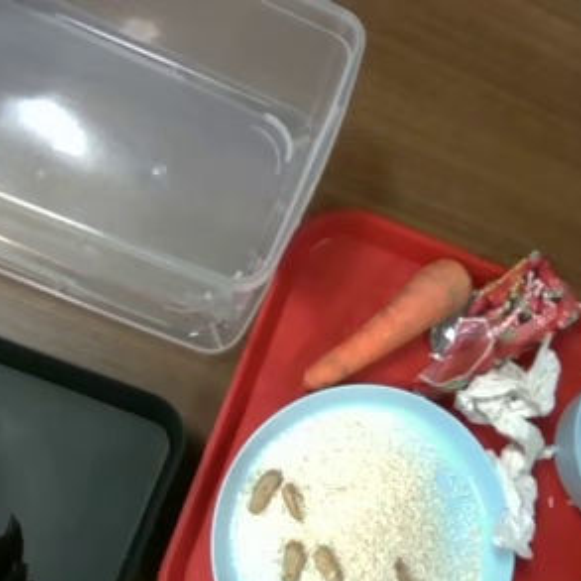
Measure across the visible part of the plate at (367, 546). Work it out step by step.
Physical size ~ 17.3 cm
Edge pixels: (213, 546), (492, 546)
Size in pixels = 492 - 213 = 279 px
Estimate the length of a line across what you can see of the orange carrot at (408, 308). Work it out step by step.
Physical size ~ 11.9 cm
Edge pixels: (310, 367), (467, 274)
Size in pixels = sqrt((467 - 310)**2 + (367 - 274)**2) = 182 px
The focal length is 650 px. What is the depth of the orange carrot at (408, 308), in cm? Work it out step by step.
Distance = focal length * physical size / size in pixels = 650 * 11.9 / 182 = 42.5 cm
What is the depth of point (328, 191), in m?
0.46
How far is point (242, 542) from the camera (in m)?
0.38
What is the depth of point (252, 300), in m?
0.41
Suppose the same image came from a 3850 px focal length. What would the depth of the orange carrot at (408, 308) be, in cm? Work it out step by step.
Distance = focal length * physical size / size in pixels = 3850 * 11.9 / 182 = 251.7 cm
